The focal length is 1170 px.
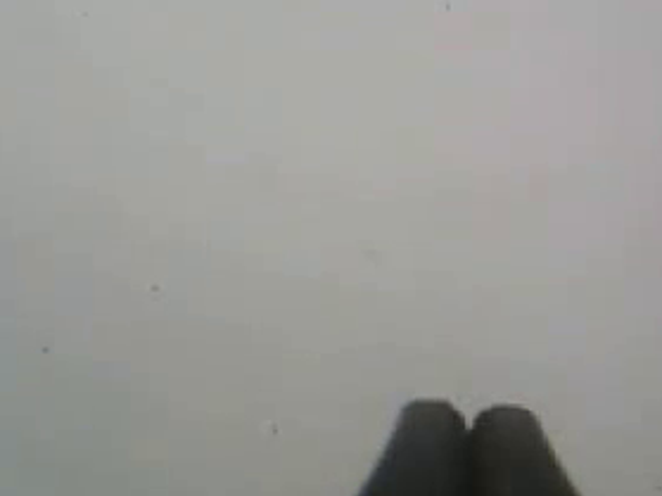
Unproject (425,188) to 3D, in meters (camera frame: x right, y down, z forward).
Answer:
(0.026, -0.017, 0.325)

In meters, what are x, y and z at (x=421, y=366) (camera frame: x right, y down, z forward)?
(0.024, 0.031, 0.310)

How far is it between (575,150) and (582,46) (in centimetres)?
3.4

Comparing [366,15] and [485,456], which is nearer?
[485,456]

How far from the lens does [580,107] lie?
0.34 meters

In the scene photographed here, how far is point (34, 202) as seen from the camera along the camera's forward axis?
31.6 cm

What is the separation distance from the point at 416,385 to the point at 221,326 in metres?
0.05

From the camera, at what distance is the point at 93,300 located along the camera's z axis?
30.9cm

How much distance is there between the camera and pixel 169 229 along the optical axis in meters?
0.32

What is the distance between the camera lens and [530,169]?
12.97 inches

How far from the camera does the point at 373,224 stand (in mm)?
321

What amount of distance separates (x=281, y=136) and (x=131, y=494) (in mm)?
101

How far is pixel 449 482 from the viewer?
0.10 metres

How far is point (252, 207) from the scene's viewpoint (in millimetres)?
320

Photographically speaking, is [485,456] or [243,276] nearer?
[485,456]

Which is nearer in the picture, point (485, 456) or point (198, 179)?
point (485, 456)

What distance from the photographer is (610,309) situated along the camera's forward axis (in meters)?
0.32

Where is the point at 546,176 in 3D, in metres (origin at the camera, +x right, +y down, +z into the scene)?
(0.062, -0.020, 0.329)

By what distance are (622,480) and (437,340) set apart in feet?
0.20

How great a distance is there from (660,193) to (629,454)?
0.08 m

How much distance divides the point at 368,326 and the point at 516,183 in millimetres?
59
